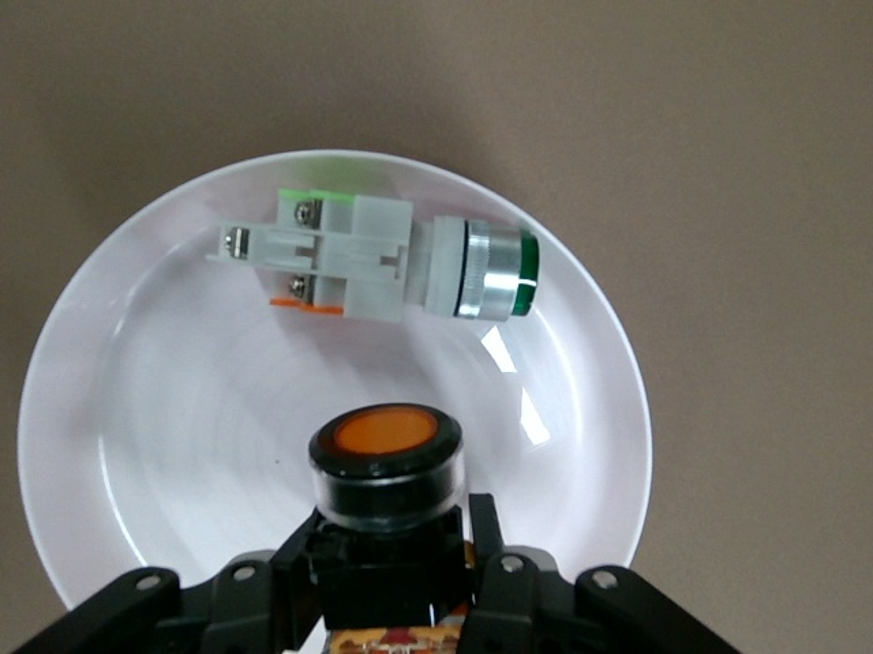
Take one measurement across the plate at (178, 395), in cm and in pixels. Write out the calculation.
Real span ≈ 17.4 cm
Edge pixels: (24, 387), (632, 354)
Apparent span = √((632 − 24)² + (387 − 354)²) = 609 px
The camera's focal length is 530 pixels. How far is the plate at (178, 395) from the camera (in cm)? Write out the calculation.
Distance = focal length × real span ÷ apparent span = 530 × 17.4 ÷ 609 = 15.1 cm
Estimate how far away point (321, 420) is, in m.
0.17
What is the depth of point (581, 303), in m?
0.15
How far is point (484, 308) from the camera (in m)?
0.14
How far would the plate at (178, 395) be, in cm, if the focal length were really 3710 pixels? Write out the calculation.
Distance = focal length × real span ÷ apparent span = 3710 × 17.4 ÷ 609 = 106.0 cm
